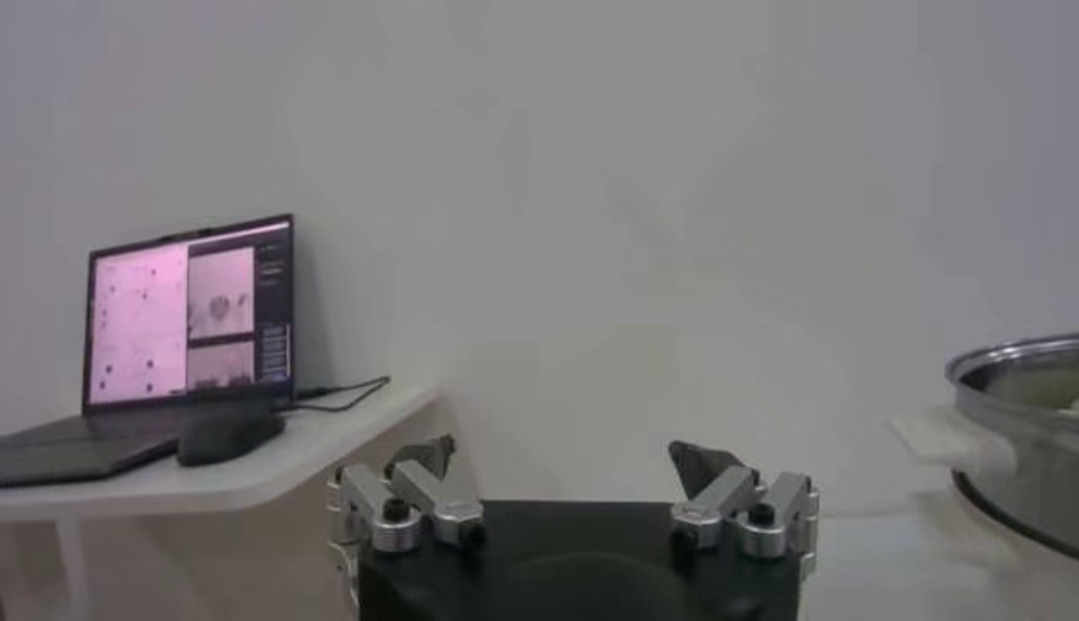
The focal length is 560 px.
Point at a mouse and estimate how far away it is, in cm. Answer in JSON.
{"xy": [228, 439], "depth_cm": 49.1}
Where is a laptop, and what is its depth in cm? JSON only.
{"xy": [169, 340], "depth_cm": 78.3}
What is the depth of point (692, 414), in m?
0.662
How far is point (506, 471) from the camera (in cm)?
72.2
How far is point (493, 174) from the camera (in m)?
0.706
